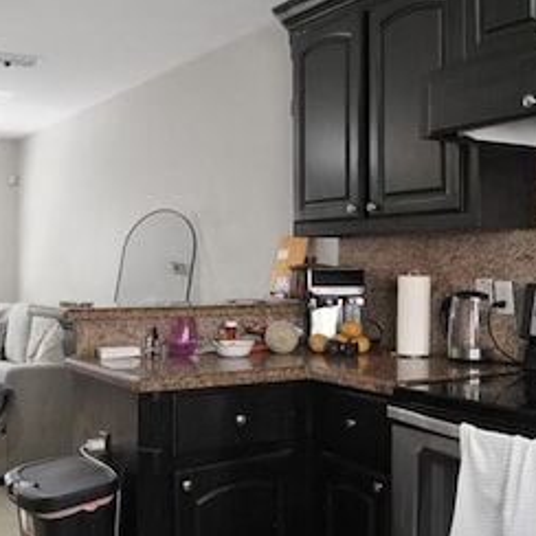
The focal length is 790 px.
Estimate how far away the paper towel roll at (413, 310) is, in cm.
301.6
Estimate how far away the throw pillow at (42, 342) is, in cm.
518.2
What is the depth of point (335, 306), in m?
3.230
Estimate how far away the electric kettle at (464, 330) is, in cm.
284.8
